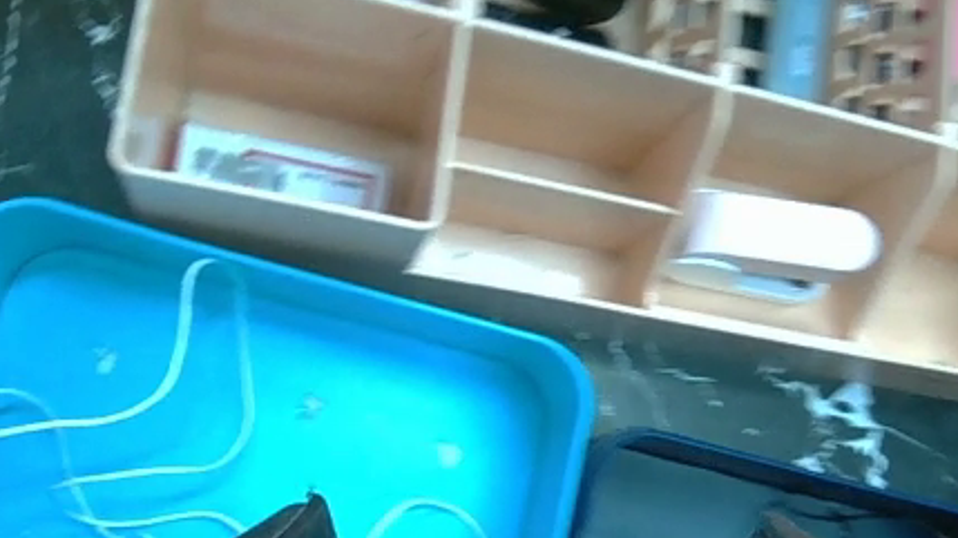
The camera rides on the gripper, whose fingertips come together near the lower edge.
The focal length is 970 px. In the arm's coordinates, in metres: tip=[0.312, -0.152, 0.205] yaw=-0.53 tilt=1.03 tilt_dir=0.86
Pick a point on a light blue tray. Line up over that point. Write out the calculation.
Light blue tray: pixel (420, 402)
Spot straight below the gripper: (376, 525)
Offset right in the picture ≈ 0.014 m
Offset up in the picture ≈ 0.043 m
Picture right, in the arm's axes = (cos(yaw), sin(yaw)) = (cos(-0.53), sin(-0.53)) = (0.863, -0.506)
Picture up, in the arm's axes = (-sin(yaw), cos(yaw)) = (0.506, 0.863)
Move = offset right · picture right + offset up · picture up = 0.014 · (0.863, -0.506) + 0.043 · (0.506, 0.863) = (0.034, 0.030) m
Target = tip + move = (0.312, -0.152) + (0.034, 0.030) = (0.346, -0.122) m
Length of the move = √(0.034² + 0.030²) = 0.045 m
Lined up before moving (within 0.02 m)? 0.045 ≥ 0.02, so no
